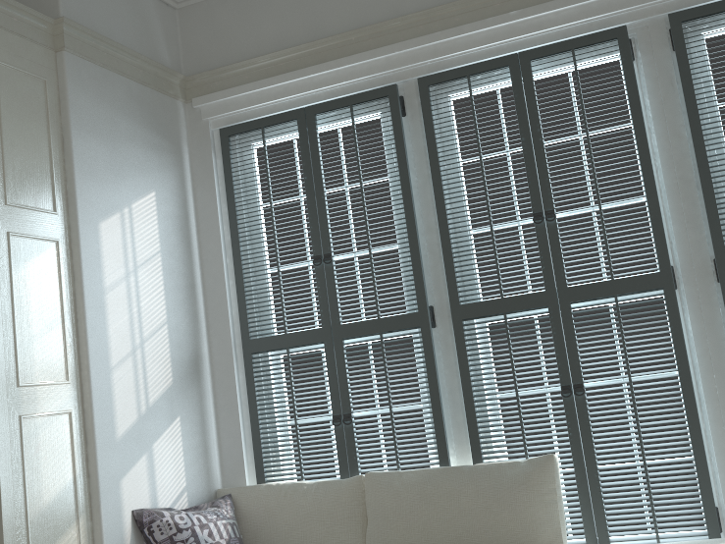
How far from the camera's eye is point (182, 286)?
380 cm

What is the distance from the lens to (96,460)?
313cm

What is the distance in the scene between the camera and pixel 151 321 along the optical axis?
11.6 ft

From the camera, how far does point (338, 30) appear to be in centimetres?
378

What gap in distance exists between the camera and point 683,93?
3181 millimetres

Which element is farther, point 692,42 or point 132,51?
point 132,51

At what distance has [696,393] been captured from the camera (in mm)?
3159

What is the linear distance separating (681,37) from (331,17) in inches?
58.6

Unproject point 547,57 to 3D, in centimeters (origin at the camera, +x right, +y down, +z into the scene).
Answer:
(73, -85, 339)

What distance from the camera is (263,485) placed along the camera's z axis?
12.1 feet

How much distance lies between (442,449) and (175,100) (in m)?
1.96

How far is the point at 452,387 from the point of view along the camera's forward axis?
350 centimetres

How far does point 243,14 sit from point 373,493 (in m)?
2.19

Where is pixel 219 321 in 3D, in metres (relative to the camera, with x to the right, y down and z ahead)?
(-0.63, 0.22, 3.91)

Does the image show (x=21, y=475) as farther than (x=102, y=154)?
No

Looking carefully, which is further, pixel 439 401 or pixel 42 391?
pixel 439 401

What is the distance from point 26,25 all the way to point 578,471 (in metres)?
2.61

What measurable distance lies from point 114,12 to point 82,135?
2.12 feet

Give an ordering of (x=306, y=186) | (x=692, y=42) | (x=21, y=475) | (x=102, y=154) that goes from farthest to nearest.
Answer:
1. (x=306, y=186)
2. (x=102, y=154)
3. (x=692, y=42)
4. (x=21, y=475)

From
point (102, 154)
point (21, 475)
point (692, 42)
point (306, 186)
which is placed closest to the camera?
point (21, 475)

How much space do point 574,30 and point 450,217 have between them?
0.89m

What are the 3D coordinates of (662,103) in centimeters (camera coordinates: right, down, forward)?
(115, -65, 326)

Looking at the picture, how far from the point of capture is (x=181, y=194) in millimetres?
3897
